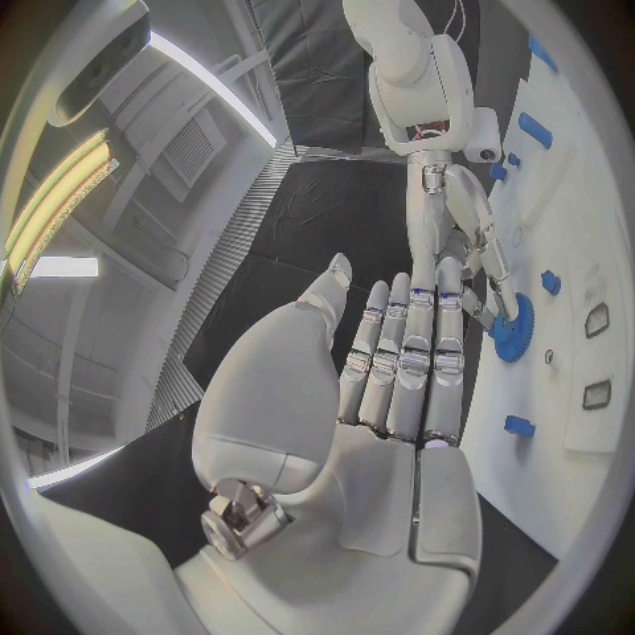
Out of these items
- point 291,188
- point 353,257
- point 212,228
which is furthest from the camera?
point 212,228

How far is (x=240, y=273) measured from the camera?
42.98 inches

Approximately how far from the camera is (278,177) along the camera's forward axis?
1.350 metres

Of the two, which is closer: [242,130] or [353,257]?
[353,257]

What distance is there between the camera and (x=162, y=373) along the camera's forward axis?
1226mm

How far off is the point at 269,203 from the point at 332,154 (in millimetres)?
581

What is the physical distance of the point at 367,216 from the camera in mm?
872

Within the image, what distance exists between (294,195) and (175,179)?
1360 millimetres

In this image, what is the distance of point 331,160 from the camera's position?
3.663 feet

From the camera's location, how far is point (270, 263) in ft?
3.327

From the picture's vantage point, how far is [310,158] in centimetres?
122.0

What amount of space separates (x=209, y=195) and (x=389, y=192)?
169.8 centimetres

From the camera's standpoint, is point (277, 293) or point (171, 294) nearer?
point (277, 293)

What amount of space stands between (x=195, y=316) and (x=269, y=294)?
0.791 meters

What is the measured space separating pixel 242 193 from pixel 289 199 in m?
0.782

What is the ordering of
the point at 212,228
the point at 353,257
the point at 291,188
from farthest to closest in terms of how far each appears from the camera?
the point at 212,228 > the point at 291,188 > the point at 353,257

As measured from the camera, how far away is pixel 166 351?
1282 millimetres

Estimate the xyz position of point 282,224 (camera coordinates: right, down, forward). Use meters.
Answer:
(-0.246, -0.490, 1.078)

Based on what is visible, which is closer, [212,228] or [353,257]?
[353,257]

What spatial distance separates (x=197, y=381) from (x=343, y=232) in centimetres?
110.2

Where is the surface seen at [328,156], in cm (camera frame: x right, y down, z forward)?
(6.1, -98.1, 114.3)

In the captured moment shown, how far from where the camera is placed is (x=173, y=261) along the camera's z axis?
137.0 cm

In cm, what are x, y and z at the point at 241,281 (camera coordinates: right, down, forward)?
(-50.5, -19.3, 106.5)
